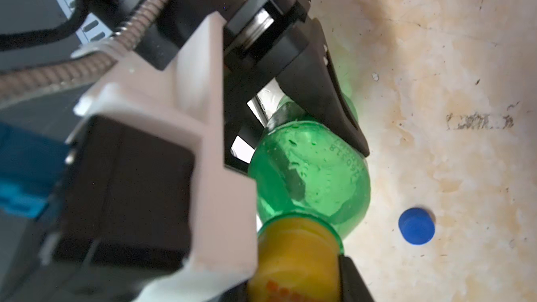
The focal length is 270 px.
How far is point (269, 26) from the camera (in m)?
0.107
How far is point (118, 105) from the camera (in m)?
0.060
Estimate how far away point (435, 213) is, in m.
0.271
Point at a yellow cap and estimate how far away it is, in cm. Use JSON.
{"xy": [295, 288], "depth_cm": 7.9}
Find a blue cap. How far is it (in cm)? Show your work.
Pixel: (417, 226)
Edges: (398, 226), (435, 226)
Size in pixels = 435 - 398 = 37 px
Real size ≈ 3.5 cm
Depth = focal length × real size / size in pixels = 270 × 3.5 / 37 = 25.5 cm
